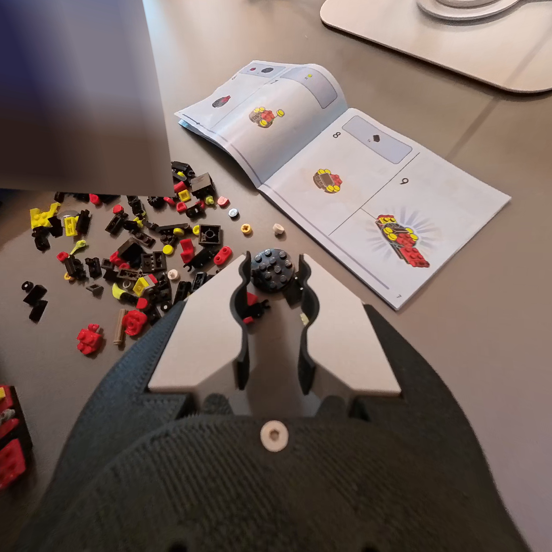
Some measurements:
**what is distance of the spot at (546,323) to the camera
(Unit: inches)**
I'd estimate 4.9 in.

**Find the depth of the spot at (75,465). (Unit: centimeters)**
The camera is 4.9 cm from the spot at (75,465).

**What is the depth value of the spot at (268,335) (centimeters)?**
15.1 cm.

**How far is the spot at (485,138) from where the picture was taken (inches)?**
Roughly 6.5 in.

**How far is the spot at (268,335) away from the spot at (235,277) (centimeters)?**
Close to 5.9 cm.

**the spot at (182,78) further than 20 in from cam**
No

